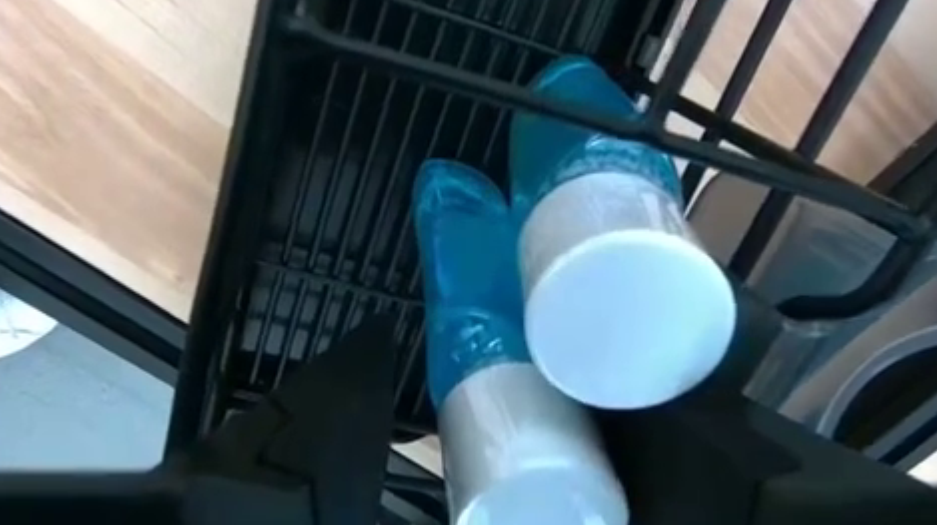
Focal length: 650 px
In this wrist-cam shot, is the toothbrushing station @ [384, 130] on the left or the right side of the fingers? Tell me briefly. My answer: left.
